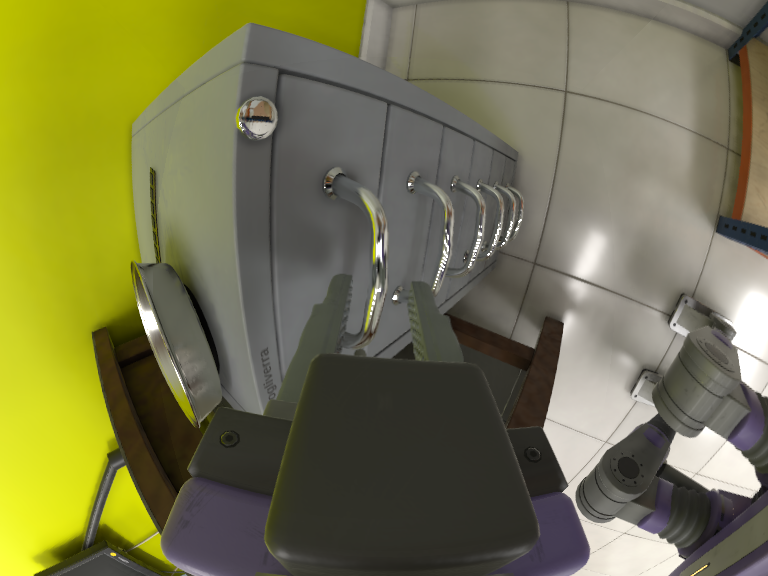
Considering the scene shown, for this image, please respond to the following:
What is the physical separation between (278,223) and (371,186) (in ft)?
0.266

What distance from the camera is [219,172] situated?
0.124 m

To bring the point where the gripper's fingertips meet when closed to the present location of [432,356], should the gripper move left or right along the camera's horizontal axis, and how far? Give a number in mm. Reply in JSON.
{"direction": "right", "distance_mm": 20}

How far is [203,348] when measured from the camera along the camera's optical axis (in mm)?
171

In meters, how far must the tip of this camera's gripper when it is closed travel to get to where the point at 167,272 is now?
0.157

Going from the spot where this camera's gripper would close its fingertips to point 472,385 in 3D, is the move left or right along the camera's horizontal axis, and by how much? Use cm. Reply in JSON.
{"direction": "right", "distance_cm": 1.6}

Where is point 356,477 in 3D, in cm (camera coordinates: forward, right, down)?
(2.9, -0.3, 2.2)

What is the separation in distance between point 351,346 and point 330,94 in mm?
161

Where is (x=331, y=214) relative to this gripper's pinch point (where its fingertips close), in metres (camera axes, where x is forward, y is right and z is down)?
(0.011, -0.031, -0.048)

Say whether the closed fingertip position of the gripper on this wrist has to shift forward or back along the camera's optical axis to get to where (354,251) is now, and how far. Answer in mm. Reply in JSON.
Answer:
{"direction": "forward", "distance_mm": 43}

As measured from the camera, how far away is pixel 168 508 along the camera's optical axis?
5.96 inches

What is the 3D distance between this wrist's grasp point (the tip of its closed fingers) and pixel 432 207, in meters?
0.163

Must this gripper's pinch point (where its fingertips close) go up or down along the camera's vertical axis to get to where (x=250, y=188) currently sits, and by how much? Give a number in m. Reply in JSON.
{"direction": "up", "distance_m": 0.050}

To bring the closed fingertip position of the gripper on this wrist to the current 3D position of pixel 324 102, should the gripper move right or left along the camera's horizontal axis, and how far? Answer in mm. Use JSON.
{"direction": "left", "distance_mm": 31}

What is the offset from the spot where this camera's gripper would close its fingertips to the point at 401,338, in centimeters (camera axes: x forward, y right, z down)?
(16.8, 2.2, 5.7)

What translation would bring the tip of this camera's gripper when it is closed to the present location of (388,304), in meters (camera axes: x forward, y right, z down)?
(0.113, 0.006, 0.014)

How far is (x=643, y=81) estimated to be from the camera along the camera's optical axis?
326 mm

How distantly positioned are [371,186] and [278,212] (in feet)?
0.262

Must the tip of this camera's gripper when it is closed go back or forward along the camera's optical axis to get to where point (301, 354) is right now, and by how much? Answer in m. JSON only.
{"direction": "back", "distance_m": 0.073}

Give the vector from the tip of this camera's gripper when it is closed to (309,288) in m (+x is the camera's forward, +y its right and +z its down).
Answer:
(0.017, -0.046, -0.001)
